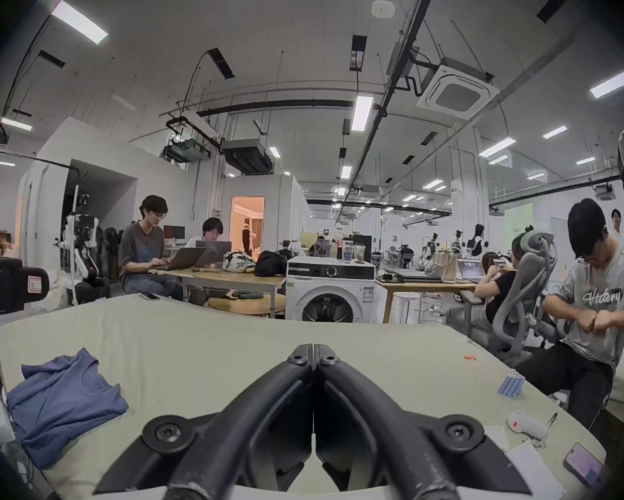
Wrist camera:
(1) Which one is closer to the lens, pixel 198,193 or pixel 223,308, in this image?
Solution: pixel 223,308
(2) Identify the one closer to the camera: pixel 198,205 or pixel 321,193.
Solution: pixel 198,205
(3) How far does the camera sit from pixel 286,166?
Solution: 8.10 metres
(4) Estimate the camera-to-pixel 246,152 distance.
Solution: 4.89 metres
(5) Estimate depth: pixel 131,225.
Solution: 1.36 metres
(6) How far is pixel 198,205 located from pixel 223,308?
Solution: 5.20 metres
